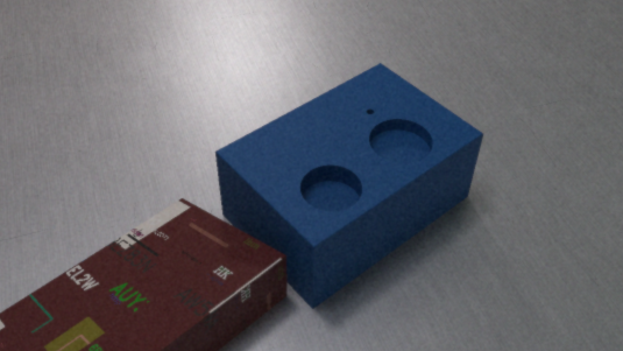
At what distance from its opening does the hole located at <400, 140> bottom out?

approx. 10 mm

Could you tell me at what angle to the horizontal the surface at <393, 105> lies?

approx. 0 deg

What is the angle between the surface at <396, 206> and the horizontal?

approx. 90 deg

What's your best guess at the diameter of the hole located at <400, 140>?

approx. 39 mm

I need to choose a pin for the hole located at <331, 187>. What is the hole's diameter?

approx. 36 mm

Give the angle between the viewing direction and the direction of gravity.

approx. 43 deg

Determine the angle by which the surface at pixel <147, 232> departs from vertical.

approx. 70 deg

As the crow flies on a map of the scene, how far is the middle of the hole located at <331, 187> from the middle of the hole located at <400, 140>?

approx. 59 mm

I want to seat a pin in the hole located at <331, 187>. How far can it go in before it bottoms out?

approx. 14 mm

